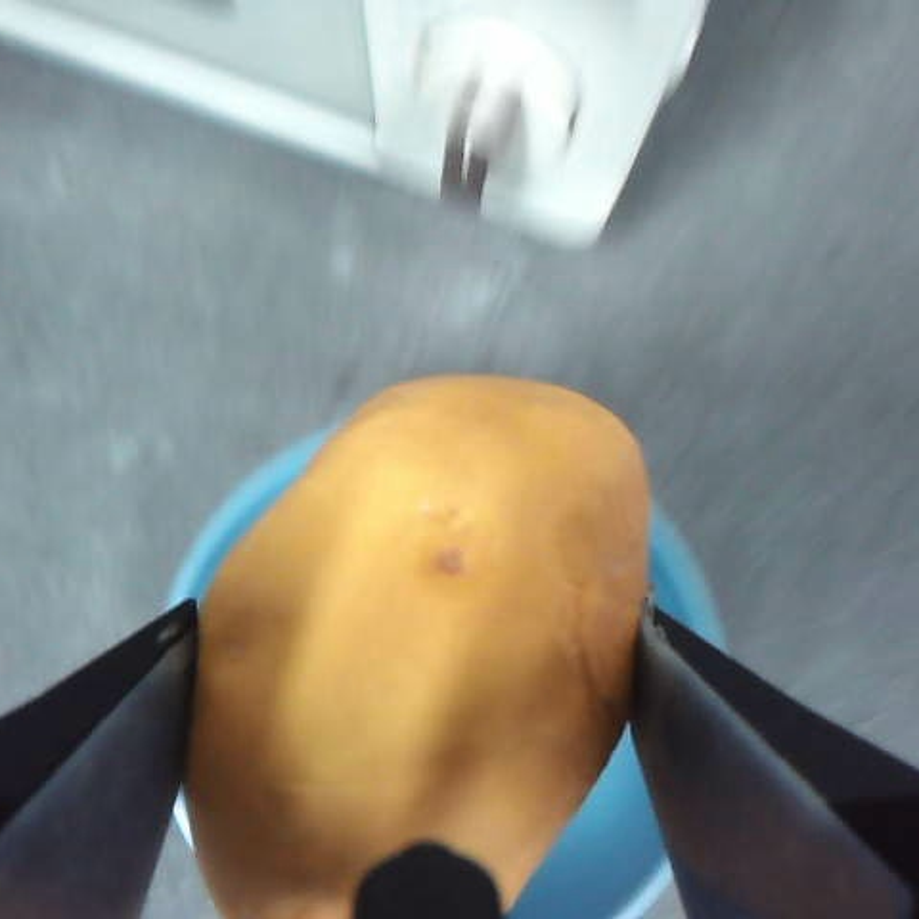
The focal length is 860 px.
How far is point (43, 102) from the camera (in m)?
0.28
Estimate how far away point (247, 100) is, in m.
0.24
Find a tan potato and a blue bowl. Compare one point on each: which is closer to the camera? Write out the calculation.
Tan potato: pixel (422, 623), depth ≈ 9.7 cm
Blue bowl: pixel (604, 870), depth ≈ 19.1 cm
Comparison: 9.7 < 19.1
Closer: tan potato
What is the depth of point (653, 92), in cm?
17.5
